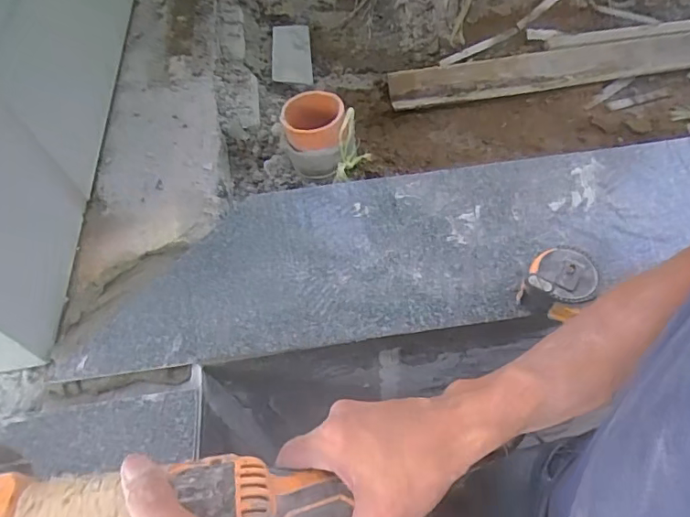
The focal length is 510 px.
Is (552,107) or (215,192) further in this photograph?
(552,107)

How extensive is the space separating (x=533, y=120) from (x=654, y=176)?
259 millimetres

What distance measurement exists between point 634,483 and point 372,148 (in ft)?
2.213

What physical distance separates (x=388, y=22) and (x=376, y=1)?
0.330 feet

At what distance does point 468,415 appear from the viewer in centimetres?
33.8

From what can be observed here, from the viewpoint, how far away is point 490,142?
801 millimetres

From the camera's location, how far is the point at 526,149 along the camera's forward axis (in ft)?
2.615

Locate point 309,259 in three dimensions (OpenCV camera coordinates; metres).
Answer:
(-0.039, 0.001, 0.572)

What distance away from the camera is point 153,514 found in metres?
0.300

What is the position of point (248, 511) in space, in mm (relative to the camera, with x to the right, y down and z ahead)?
(-61, 162, 330)

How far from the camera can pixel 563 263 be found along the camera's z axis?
1.625ft

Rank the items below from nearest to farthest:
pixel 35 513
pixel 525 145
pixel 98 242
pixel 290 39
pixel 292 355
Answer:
pixel 35 513
pixel 292 355
pixel 98 242
pixel 525 145
pixel 290 39

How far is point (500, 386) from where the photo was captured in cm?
34.4

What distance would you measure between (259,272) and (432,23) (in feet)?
2.015

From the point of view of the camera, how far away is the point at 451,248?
566mm

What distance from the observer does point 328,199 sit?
0.619 meters

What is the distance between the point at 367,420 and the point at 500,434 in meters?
0.089

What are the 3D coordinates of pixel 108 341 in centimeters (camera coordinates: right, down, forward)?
(-24.4, 8.6, 54.0)

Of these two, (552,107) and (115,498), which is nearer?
(115,498)

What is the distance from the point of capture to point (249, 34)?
104.3 cm

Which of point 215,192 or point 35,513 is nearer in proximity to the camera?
point 35,513

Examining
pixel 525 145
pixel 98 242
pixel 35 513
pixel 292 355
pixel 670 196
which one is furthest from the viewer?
pixel 525 145

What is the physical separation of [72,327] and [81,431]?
125 millimetres
